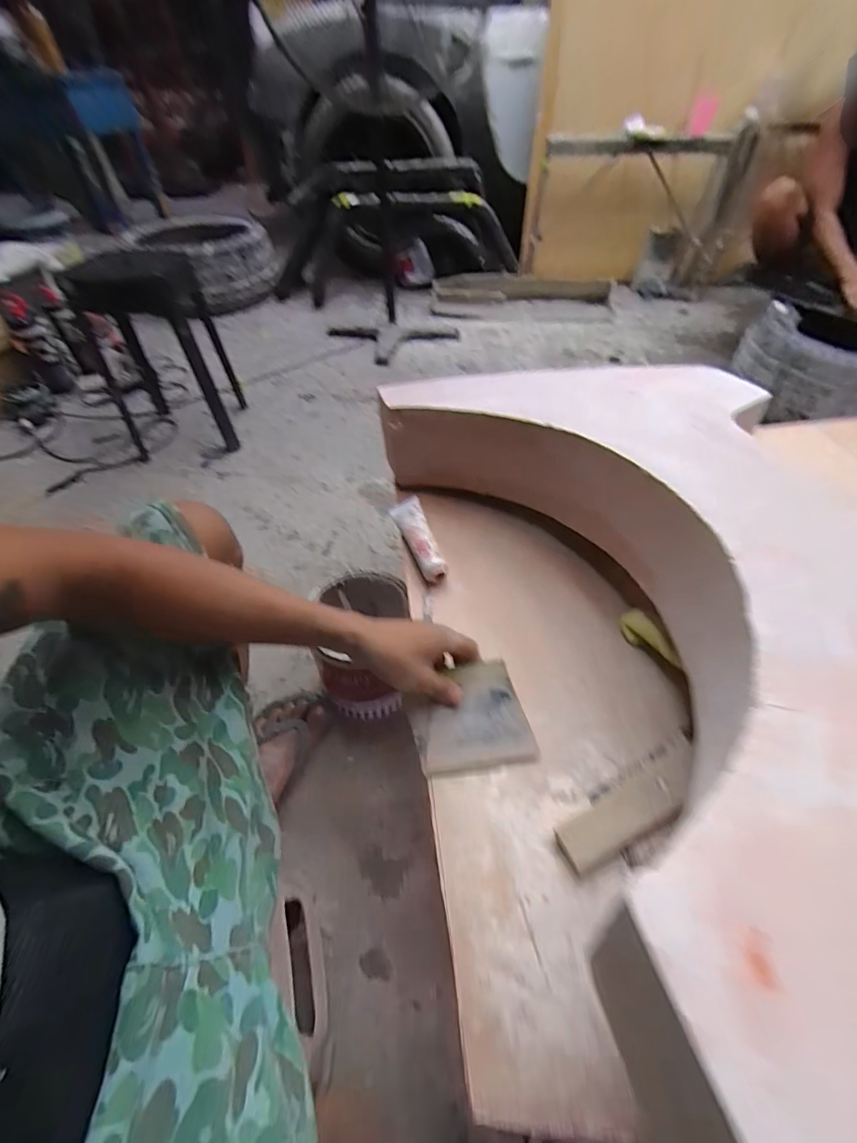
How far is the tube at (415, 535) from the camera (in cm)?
65.3
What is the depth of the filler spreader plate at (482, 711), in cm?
46.9
